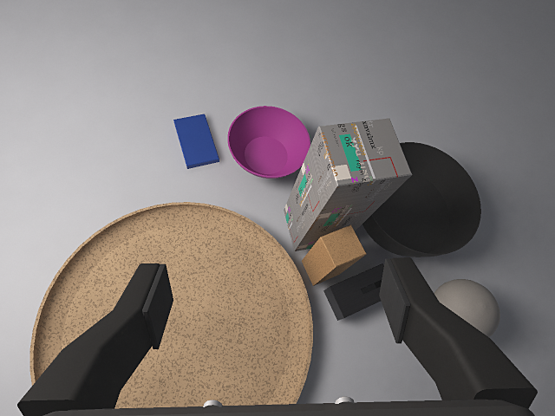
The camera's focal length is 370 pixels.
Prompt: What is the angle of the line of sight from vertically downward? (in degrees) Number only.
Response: 24

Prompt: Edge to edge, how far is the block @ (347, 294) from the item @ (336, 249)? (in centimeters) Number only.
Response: 1

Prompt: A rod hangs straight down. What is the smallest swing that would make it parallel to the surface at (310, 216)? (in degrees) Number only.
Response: 0

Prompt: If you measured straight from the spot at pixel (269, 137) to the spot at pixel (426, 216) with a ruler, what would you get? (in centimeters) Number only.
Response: 22

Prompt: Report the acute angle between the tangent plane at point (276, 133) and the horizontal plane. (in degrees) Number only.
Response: 52

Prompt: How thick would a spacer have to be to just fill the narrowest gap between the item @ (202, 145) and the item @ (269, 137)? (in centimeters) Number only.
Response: 2

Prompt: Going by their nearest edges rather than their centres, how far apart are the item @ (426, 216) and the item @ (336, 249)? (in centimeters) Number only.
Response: 5

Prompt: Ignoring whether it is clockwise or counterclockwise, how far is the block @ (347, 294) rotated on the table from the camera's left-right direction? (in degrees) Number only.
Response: 24

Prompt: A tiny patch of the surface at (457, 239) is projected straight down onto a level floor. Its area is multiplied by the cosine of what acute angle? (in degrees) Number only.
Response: 77

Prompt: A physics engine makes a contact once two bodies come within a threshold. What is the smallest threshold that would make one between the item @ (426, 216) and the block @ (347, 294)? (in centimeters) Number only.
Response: 2

